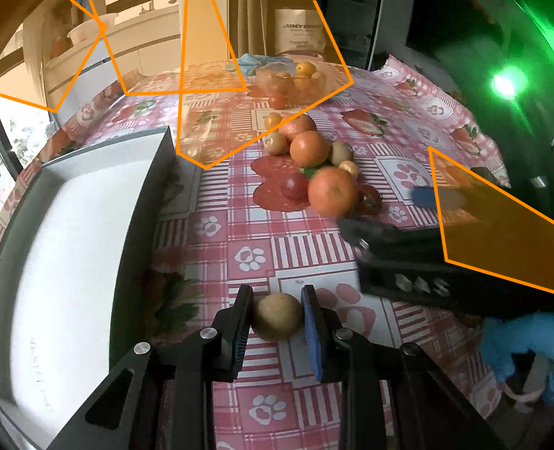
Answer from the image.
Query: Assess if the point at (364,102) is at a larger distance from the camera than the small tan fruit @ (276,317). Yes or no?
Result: yes
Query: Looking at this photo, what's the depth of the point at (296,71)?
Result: The depth is 30.6 cm.
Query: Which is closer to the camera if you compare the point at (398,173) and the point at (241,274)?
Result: The point at (241,274), it seems.
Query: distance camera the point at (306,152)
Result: I'd estimate 18.2 cm.
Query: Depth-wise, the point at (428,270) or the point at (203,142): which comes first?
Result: I'd say the point at (428,270).
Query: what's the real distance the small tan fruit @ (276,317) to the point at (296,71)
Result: I get 36.8 cm.
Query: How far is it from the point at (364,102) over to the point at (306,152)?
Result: Somewhere around 26.2 cm.
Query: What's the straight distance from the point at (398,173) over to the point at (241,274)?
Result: Around 19.1 cm.
